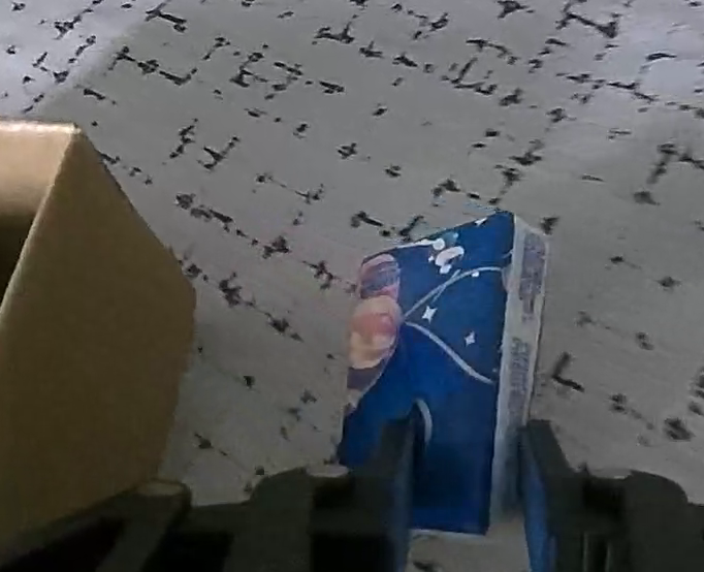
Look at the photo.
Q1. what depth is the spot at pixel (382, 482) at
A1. 10.7 cm

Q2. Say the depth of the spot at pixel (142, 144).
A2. 27.8 cm

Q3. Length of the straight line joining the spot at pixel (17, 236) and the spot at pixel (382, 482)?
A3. 14.3 cm

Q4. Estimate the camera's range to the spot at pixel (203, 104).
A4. 28.2 cm

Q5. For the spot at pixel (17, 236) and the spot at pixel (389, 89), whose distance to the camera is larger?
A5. the spot at pixel (389, 89)

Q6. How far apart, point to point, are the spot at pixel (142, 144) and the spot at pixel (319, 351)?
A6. 11.3 cm

